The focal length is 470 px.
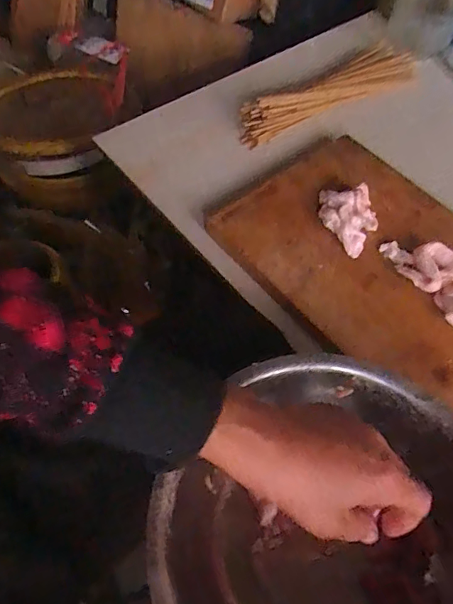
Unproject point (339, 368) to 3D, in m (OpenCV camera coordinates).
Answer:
(0.082, 0.049, 0.345)

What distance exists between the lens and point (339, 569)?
346 millimetres

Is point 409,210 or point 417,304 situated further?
point 409,210

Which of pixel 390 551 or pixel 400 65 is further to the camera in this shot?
pixel 400 65

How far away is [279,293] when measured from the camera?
1.385 feet

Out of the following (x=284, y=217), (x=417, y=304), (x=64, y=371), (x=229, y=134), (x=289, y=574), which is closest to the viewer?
(x=64, y=371)

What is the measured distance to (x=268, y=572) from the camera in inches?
13.54

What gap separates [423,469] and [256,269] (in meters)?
0.21

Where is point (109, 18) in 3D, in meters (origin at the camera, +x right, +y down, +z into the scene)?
(-0.235, -0.571, 0.951)

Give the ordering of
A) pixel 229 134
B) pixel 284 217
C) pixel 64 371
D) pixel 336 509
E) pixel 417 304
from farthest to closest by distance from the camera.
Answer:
pixel 229 134 > pixel 284 217 > pixel 417 304 > pixel 336 509 > pixel 64 371

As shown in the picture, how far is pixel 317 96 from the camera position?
1.817 feet

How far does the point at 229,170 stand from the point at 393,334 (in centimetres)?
24.6

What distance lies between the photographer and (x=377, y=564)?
0.35 metres

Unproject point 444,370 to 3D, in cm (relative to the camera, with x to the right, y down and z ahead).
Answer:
(18.0, 5.7, 38.9)

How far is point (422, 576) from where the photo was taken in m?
0.34

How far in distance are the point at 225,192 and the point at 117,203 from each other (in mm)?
341

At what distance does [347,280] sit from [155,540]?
0.27 m

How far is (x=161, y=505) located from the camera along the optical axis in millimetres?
290

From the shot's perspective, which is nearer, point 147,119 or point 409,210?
point 409,210

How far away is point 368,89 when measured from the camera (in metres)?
0.57

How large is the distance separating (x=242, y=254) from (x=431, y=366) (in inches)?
7.48

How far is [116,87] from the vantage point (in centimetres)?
76.6

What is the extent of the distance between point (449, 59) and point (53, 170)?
0.57m
